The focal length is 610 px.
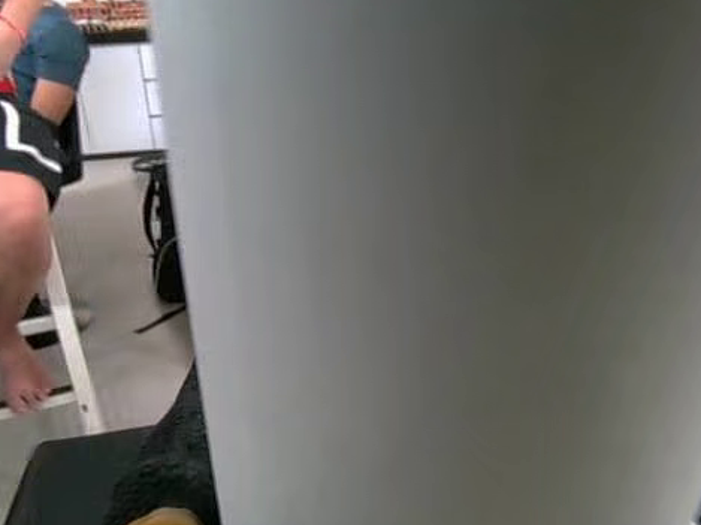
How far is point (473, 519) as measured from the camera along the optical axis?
65 millimetres

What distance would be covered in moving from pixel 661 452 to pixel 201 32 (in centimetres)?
6.4

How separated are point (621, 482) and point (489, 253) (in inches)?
1.16

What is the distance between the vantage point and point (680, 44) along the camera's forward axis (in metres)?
0.054

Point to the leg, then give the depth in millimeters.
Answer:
(480, 280), 57 millimeters

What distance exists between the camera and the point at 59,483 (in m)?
0.305

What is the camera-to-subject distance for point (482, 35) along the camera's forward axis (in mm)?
53

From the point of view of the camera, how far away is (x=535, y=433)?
0.205ft

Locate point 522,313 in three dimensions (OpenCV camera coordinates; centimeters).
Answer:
(1.6, 0.5, 5.7)

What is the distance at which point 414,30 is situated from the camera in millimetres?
52

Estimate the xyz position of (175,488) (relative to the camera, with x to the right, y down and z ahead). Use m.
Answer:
(-0.020, 0.026, 0.068)

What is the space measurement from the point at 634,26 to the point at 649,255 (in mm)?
20

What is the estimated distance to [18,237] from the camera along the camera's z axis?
0.892 m

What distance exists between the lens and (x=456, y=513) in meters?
0.065

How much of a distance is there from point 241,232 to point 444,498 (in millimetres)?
36
